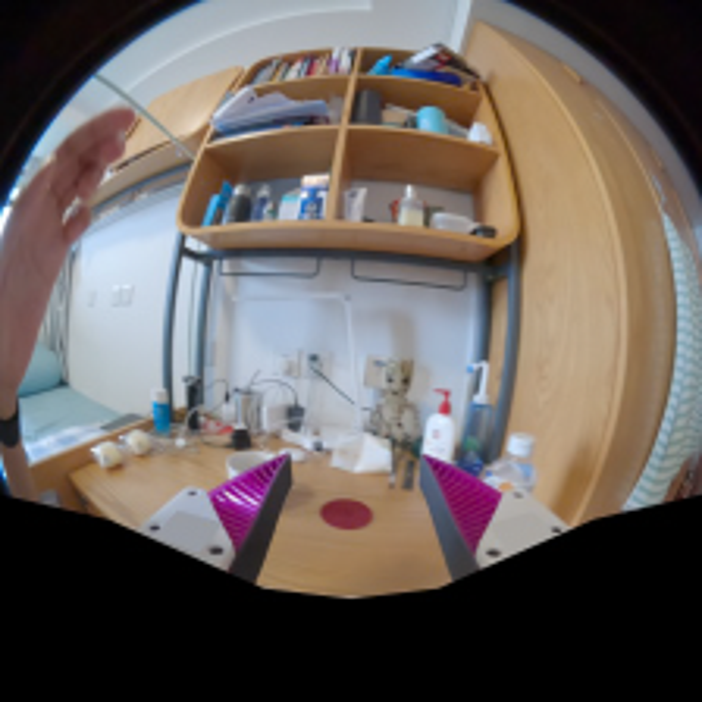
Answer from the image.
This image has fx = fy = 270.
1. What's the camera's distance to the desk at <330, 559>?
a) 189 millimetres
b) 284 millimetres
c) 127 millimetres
b
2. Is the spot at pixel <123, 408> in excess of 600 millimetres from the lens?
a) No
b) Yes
b
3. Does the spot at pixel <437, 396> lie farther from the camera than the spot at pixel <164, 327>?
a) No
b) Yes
b
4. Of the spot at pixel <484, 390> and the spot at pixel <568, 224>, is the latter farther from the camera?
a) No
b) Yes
a
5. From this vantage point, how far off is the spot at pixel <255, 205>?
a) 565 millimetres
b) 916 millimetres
a
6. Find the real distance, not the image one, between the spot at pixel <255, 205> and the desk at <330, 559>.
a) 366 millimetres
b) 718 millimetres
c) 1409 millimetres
b
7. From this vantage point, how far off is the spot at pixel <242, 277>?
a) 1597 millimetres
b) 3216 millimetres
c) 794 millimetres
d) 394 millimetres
c
